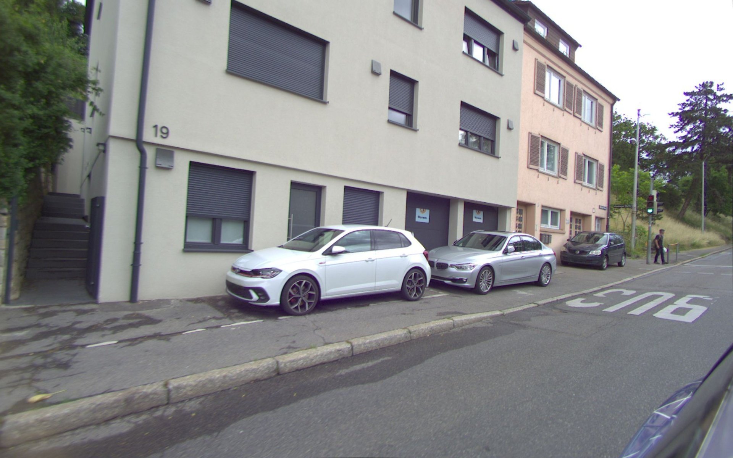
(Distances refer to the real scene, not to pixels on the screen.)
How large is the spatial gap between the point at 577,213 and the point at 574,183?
166 centimetres

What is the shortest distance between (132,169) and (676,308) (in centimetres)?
1068

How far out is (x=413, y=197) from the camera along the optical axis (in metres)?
11.3

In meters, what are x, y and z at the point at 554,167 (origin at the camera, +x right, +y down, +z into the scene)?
(8.45, -2.43, 16.64)

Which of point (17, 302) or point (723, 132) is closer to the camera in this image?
point (17, 302)

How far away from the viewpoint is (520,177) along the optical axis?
14.4 metres

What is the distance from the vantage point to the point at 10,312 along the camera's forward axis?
5511 millimetres

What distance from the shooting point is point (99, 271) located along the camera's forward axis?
6.32 metres

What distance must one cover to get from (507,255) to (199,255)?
22.7 feet

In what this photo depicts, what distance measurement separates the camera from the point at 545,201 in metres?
15.6

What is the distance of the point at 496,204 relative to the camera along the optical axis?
13.5m

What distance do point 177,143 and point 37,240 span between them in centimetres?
435

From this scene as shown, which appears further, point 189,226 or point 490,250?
point 490,250

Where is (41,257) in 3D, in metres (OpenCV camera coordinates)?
(-6.52, 0.64, 7.70)

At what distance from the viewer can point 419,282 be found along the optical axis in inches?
299

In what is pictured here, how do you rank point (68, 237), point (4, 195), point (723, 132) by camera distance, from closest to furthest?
point (4, 195)
point (68, 237)
point (723, 132)

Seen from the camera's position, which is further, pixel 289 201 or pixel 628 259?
pixel 628 259

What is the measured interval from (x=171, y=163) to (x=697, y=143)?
68.7 meters

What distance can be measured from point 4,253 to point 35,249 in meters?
2.76

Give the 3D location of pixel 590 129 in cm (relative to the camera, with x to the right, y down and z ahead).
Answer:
(1105, -440, 1828)

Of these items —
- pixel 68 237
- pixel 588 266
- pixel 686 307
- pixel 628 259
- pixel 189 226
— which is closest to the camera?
pixel 189 226

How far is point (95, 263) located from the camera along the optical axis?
6304 mm

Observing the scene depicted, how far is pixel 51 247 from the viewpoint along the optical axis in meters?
8.06
